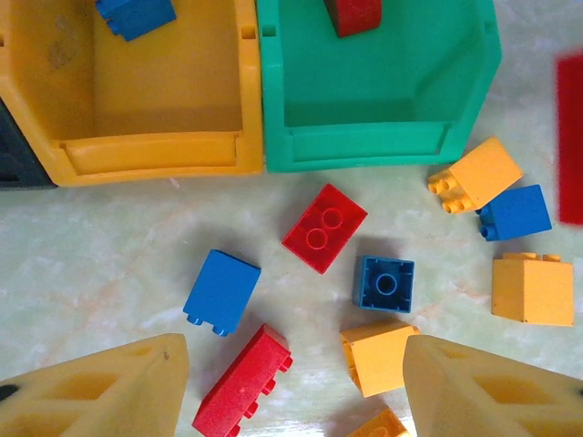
If a robot that mixes up left and right were told to grab the one on the left in this view, which of the blue lego located at <225, 282> or the blue brick located at <383, 281> would it grab?
the blue brick
If a scanner moves across this frame left to right, which of the orange lego located at <486, 170> or the blue brick located at <383, 281> gets scanned earlier?
the blue brick
Starting at the blue lego located at <225, 282> in the picture, which direction, right or left, leads horizontally to the orange lego located at <486, 170>?
right
